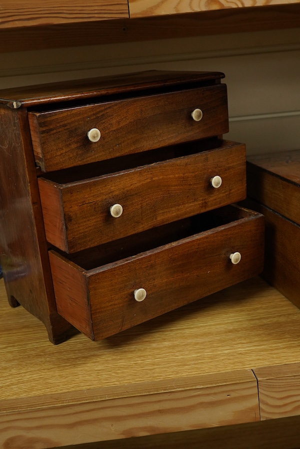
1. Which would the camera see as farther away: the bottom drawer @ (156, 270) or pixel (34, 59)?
Pixel (34, 59)
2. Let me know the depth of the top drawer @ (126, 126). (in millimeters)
Around 914 millimetres
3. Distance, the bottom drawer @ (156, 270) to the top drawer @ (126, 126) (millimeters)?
Around 179 millimetres
